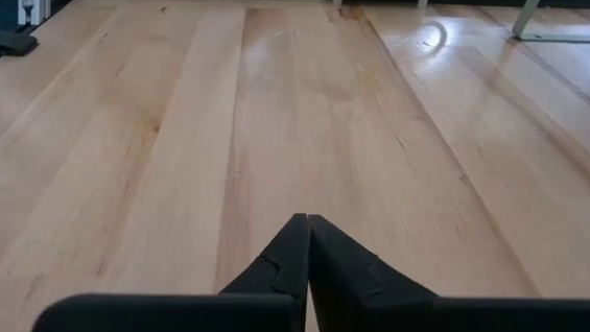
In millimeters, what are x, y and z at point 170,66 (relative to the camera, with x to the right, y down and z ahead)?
(-102, -82, 273)

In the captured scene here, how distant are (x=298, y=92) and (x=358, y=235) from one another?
0.132 m

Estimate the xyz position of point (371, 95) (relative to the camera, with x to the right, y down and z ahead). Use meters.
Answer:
(0.057, -0.053, 0.259)

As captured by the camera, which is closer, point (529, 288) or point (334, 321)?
point (334, 321)

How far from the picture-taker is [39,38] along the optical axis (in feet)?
0.972

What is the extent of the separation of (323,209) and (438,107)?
0.139m

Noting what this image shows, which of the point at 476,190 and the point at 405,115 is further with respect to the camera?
the point at 405,115

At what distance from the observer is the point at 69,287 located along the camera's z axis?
131mm

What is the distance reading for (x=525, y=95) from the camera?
0.910 feet

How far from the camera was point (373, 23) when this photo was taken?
14.71 inches

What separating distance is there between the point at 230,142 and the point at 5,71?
0.651ft

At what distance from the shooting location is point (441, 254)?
0.158m

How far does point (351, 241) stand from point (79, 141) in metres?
0.186

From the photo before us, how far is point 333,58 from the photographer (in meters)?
0.302

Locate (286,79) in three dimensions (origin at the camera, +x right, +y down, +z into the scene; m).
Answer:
(-0.007, -0.068, 0.268)

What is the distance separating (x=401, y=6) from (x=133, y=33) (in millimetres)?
312

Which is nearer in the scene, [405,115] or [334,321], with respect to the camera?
[334,321]

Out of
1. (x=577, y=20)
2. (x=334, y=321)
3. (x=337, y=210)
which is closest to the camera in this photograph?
(x=334, y=321)

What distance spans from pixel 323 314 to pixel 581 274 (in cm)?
14.4

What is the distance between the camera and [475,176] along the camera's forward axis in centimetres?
20.0

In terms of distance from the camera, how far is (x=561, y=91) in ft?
0.943

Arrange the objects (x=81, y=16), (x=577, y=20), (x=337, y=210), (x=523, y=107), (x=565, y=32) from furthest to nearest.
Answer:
(x=577, y=20), (x=565, y=32), (x=81, y=16), (x=523, y=107), (x=337, y=210)

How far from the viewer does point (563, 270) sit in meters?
0.157
